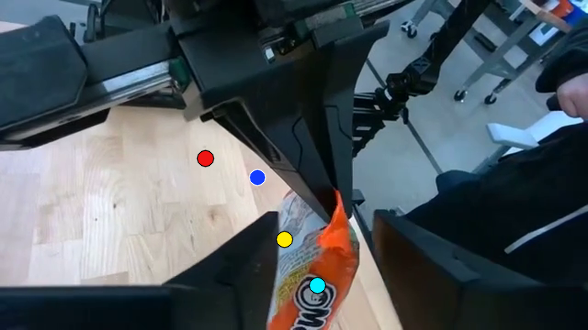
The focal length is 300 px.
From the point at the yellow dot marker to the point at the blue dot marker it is 39 centimeters.
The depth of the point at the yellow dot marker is 14 centimeters.
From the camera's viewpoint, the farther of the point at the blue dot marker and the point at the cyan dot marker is the point at the blue dot marker.
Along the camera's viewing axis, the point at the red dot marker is 50 centimeters out.
